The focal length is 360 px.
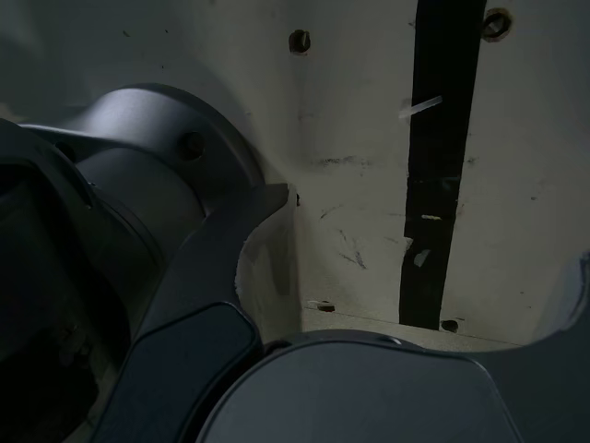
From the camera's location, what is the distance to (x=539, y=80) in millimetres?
118

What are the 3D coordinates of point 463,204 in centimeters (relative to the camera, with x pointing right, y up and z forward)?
(7.1, 0.7, 14.9)

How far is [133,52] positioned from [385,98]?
0.113 meters

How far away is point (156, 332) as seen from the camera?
2.78 inches

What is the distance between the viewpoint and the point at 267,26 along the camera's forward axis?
136 millimetres

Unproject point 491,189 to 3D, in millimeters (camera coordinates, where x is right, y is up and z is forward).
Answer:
(79, 13, 142)

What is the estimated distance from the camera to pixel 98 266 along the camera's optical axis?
0.388 ft

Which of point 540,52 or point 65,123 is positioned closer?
point 540,52

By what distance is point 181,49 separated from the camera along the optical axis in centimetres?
15.3

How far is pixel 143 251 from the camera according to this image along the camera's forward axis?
0.458ft

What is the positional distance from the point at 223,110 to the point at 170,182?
1.58 inches

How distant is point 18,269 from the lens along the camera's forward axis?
90 millimetres

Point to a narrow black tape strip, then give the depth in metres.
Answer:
[442, 166], 0.144 metres

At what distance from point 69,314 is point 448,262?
152 mm

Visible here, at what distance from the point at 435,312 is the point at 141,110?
6.81 inches

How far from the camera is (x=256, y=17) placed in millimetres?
136

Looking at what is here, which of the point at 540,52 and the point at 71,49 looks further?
the point at 71,49

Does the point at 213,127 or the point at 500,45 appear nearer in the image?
the point at 500,45
